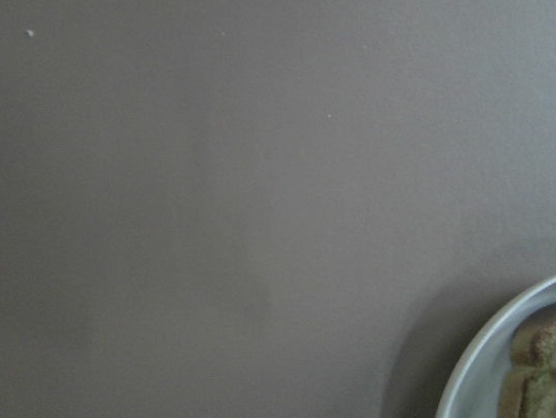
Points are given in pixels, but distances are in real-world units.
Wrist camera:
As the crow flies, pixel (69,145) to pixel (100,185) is 0.022 meters.
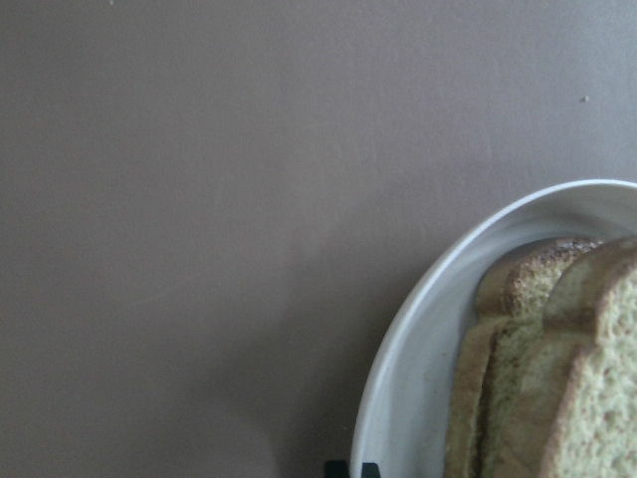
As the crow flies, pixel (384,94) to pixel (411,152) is 0.026 meters.
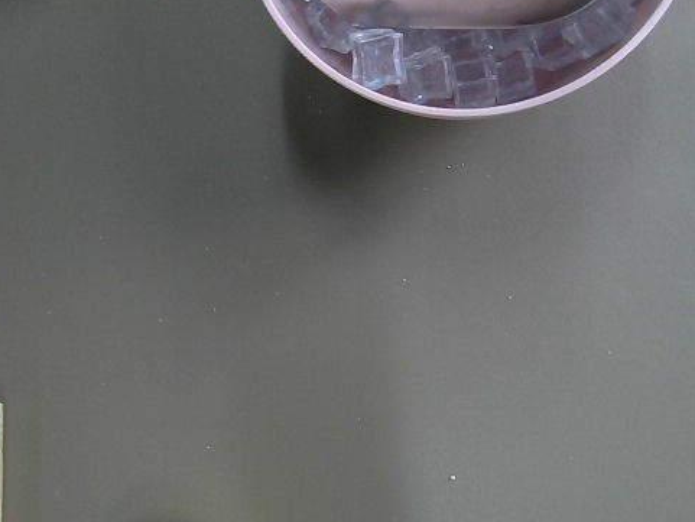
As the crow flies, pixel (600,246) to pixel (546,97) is 0.120 meters.
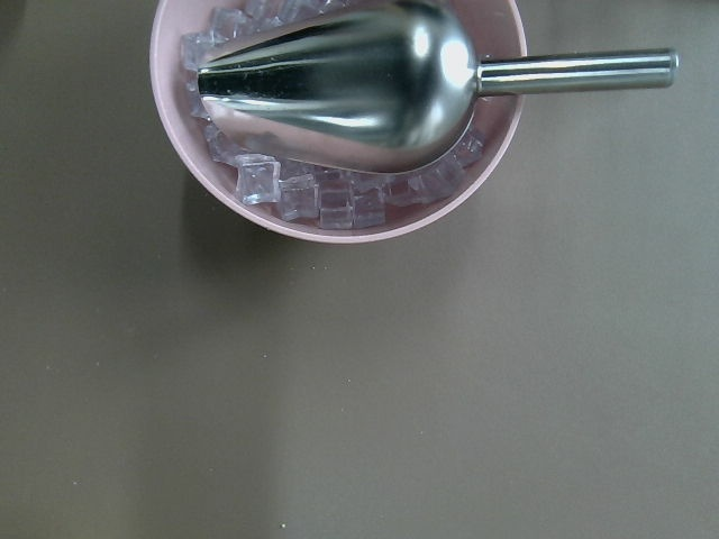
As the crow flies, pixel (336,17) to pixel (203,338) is 0.218 meters.
